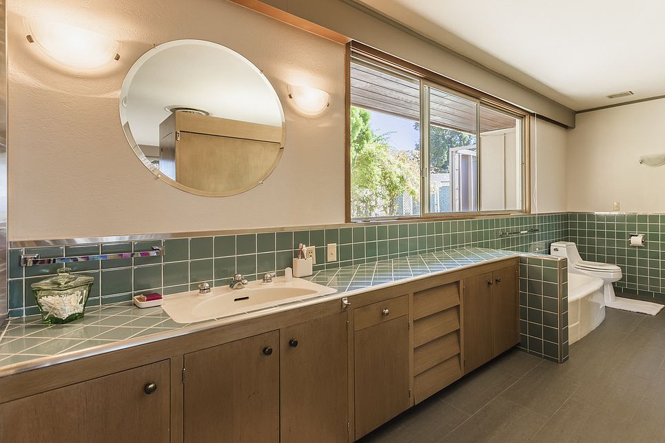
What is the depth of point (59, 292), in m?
1.229
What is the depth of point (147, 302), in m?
1.434
